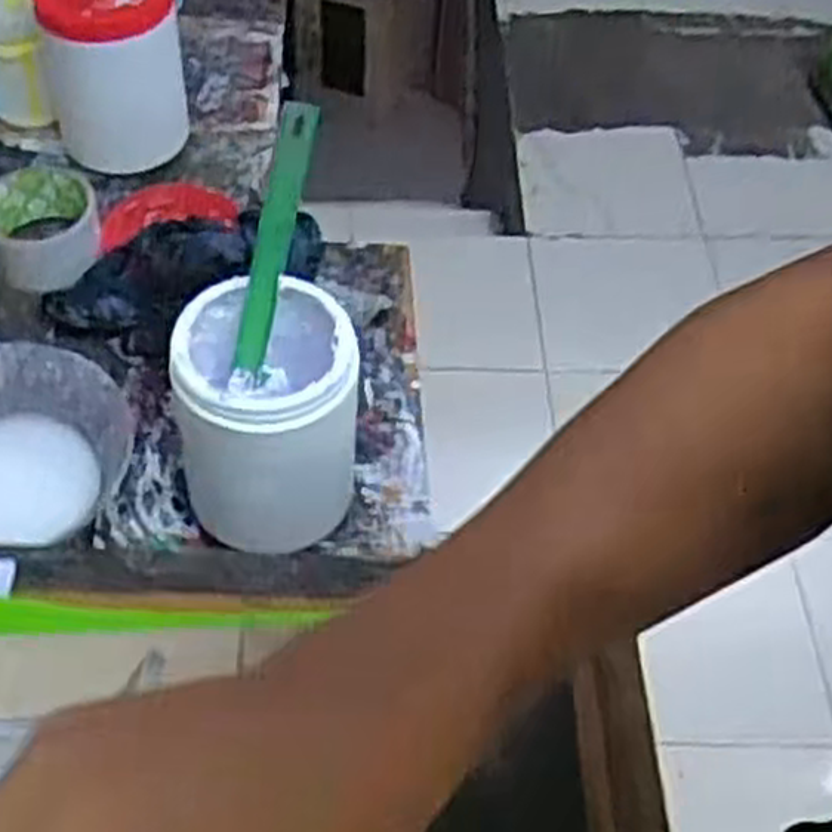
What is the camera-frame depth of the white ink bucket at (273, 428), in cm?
66.7
